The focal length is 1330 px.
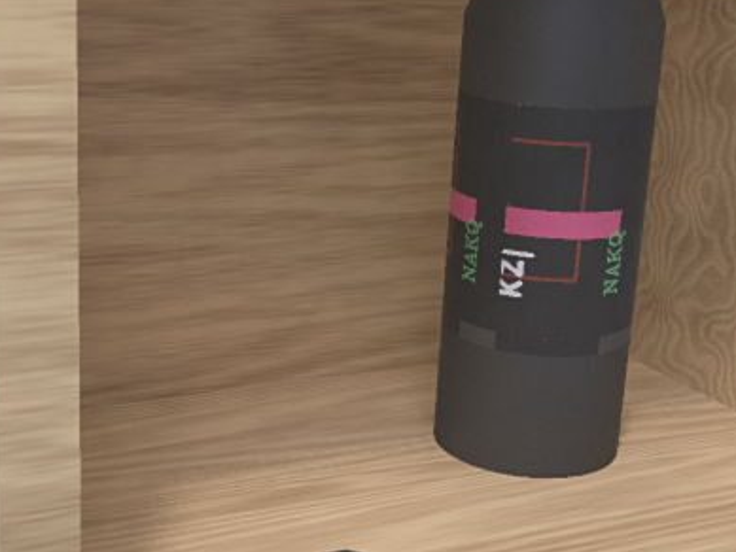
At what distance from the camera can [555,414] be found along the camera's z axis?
0.41 metres

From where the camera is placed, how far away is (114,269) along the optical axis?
44.0cm

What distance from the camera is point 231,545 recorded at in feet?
1.19

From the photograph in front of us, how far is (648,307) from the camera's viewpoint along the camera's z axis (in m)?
0.52

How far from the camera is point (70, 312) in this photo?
257 mm

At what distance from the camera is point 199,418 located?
446 mm

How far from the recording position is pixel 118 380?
45.2 cm

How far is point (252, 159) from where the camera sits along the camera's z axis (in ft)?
1.49
